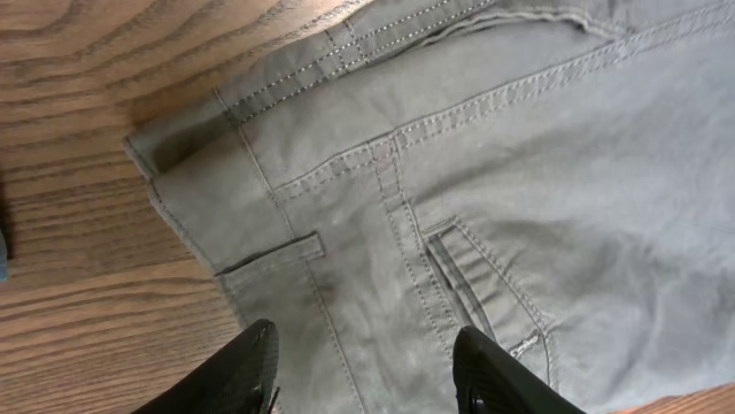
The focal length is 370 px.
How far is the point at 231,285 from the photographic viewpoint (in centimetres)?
16.8

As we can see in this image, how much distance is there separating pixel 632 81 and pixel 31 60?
0.262 meters

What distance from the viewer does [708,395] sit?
0.970ft

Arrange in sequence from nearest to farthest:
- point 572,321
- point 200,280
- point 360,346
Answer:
point 200,280 < point 360,346 < point 572,321

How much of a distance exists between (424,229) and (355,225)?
0.116 feet

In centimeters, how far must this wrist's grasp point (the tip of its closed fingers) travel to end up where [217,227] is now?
8.6

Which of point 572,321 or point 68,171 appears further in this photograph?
point 572,321

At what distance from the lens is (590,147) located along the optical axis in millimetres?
194

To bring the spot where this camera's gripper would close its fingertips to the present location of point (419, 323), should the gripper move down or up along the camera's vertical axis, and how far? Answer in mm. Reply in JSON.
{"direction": "down", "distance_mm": 29}

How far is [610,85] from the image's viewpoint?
0.608ft

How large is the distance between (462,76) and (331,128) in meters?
0.063

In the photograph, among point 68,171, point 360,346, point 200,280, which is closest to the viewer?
point 68,171

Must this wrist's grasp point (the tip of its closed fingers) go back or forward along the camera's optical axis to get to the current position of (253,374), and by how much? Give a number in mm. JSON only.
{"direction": "back", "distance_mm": 18}

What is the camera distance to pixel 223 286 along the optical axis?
0.550 ft

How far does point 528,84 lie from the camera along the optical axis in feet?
0.568

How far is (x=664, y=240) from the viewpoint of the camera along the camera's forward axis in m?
0.233

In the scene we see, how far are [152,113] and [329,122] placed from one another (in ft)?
0.230

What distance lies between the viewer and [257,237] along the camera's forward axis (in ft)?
0.527

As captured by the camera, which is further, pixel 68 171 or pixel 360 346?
pixel 360 346

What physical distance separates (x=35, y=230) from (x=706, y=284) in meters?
0.387

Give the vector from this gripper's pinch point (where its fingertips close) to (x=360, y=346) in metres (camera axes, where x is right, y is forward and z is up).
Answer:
(-0.004, 0.105, -0.041)

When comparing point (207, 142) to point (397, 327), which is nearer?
point (207, 142)

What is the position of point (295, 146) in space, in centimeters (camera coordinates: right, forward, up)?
(-2.9, 15.1, 2.5)

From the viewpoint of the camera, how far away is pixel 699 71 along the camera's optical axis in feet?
0.645

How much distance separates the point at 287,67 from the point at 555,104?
0.417 feet

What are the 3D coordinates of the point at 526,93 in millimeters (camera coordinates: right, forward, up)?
(74, 174, 54)

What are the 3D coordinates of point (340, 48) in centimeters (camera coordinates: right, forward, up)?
(-1.2, 15.3, 6.5)
